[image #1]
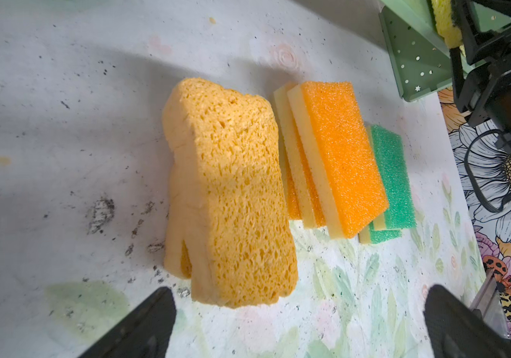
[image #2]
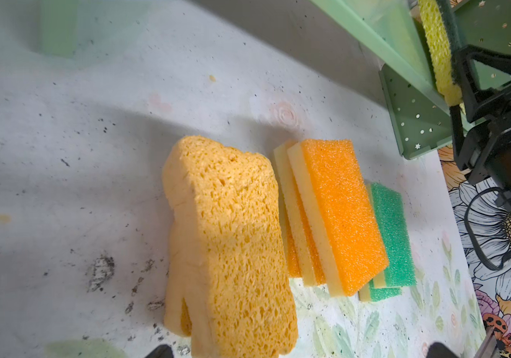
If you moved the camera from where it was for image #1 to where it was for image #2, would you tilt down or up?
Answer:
up
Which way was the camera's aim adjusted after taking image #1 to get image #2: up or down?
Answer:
up
